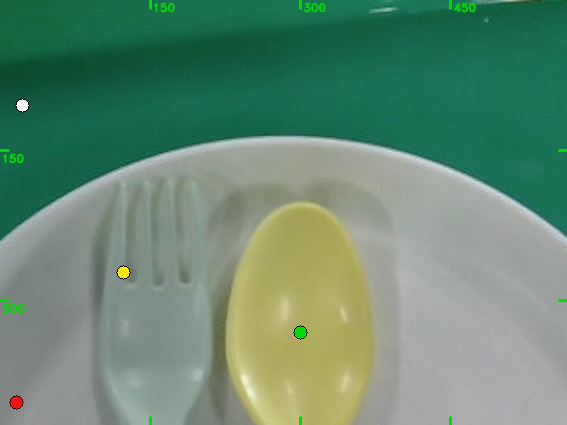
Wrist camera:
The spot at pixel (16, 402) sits 6 inches from the camera.
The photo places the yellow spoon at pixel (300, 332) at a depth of 6 inches.
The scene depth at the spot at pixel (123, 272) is 6 inches.
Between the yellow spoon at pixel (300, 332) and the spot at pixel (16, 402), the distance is 3 inches.
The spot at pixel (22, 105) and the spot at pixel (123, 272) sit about 2 inches from each other.
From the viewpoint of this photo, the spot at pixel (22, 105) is 6 inches away.
